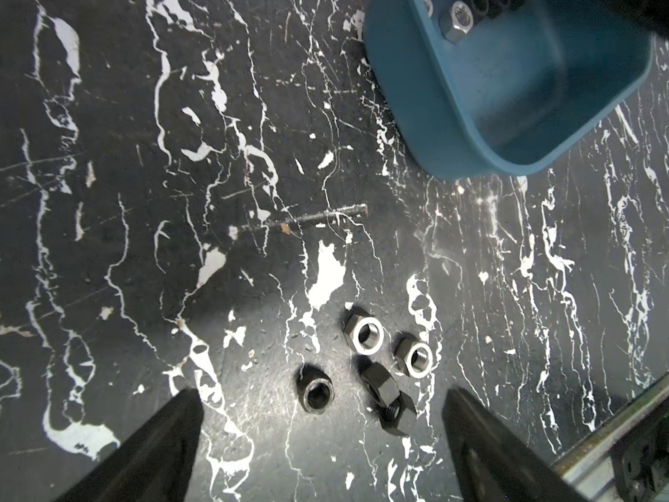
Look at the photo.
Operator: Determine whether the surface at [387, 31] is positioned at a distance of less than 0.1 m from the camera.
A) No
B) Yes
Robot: A) No
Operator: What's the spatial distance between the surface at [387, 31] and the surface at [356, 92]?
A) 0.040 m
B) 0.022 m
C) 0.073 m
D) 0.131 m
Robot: A) 0.040 m
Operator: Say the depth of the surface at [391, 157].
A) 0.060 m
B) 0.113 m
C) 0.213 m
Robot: C) 0.213 m
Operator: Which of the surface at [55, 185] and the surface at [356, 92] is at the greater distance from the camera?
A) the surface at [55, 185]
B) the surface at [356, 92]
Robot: B) the surface at [356, 92]
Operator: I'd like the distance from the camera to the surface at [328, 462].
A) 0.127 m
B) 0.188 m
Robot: B) 0.188 m
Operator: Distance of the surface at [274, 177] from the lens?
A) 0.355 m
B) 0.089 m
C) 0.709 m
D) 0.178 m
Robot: D) 0.178 m
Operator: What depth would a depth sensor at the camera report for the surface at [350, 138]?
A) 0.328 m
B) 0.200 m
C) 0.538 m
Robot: B) 0.200 m
